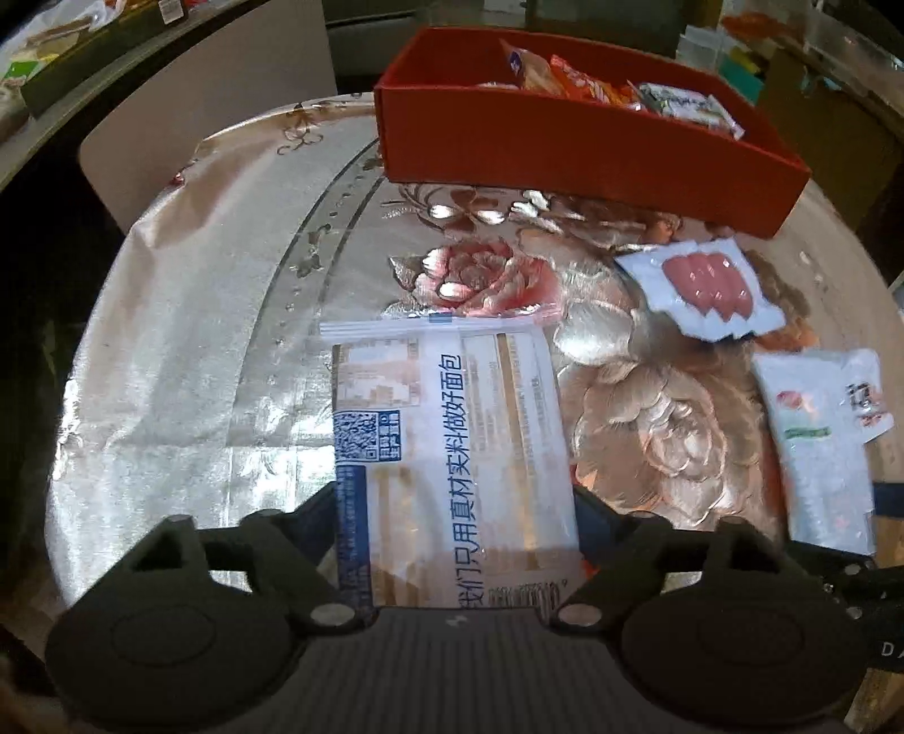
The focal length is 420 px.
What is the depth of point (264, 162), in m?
0.261
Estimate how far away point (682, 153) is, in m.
0.192
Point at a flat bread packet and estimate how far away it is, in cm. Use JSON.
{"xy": [452, 428], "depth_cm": 14.0}
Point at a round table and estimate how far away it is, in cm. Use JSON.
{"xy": [168, 338], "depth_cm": 18.7}
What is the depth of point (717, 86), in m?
0.252
